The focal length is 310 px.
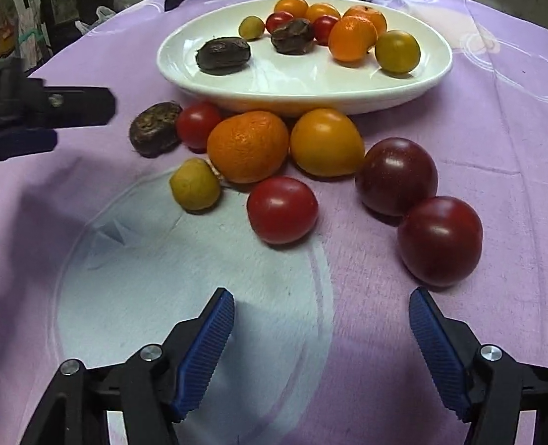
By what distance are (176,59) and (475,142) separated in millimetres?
255

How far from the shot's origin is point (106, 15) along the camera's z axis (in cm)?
87.6

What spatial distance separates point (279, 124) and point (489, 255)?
0.131m

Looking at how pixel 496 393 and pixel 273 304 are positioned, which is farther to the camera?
pixel 273 304

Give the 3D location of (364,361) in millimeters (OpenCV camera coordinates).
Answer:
(35, 57, 112)

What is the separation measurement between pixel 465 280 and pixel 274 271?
93 mm

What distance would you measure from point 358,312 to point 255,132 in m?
0.098

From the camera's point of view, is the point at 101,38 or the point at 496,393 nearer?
the point at 496,393

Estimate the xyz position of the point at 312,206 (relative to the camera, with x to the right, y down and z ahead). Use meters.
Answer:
(0.017, -0.007, 0.137)

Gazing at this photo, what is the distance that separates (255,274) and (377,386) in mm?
73

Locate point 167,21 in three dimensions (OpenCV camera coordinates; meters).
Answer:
(-0.170, -0.289, 0.359)

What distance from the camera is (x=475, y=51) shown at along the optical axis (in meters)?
0.245

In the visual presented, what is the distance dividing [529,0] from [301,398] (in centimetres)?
120.1

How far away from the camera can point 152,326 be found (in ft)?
0.426

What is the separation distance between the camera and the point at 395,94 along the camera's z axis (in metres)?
0.154

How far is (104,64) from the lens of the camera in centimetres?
30.5

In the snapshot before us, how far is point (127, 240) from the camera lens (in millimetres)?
158

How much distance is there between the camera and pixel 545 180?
14.8 cm

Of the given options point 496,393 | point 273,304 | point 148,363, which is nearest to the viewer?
point 496,393

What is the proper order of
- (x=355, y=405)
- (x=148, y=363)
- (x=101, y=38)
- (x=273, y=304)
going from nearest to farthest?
(x=148, y=363)
(x=355, y=405)
(x=273, y=304)
(x=101, y=38)

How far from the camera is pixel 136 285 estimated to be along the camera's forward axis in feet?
0.467

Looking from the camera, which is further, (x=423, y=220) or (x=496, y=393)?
(x=423, y=220)

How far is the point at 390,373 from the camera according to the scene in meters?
0.107
